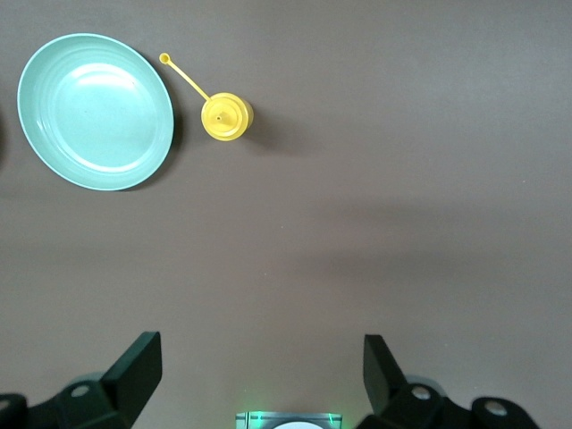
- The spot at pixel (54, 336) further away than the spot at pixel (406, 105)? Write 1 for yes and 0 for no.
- 1
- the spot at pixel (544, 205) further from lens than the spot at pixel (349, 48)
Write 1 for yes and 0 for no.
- 1
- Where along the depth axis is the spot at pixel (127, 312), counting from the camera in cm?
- 56.1 cm
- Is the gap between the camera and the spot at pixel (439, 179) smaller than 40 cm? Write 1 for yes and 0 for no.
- 0
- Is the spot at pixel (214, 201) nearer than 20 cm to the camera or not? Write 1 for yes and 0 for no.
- 0
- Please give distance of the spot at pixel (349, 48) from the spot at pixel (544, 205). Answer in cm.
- 39.3 cm
